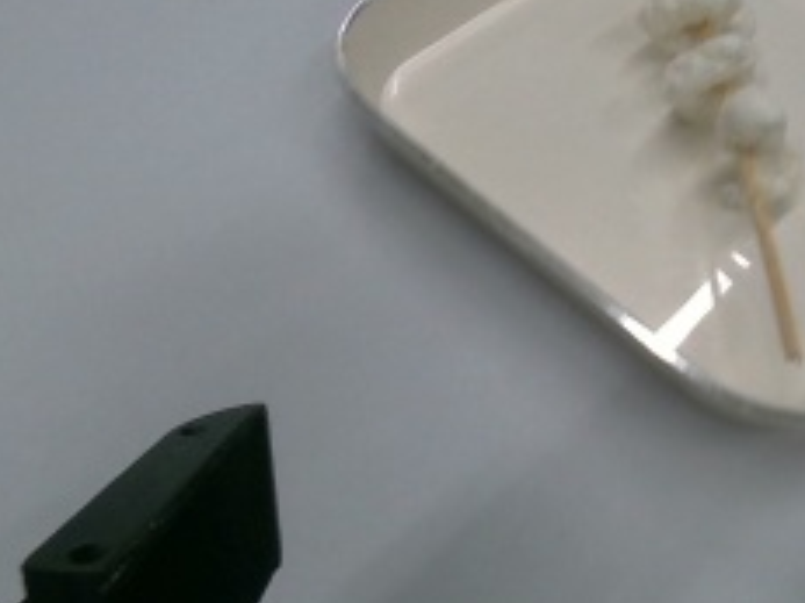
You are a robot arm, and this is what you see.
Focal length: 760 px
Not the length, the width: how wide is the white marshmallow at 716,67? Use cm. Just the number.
1.5
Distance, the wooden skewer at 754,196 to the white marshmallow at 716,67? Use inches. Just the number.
1.5
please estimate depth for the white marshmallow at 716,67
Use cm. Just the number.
19.3
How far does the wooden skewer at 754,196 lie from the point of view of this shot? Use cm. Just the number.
18.0
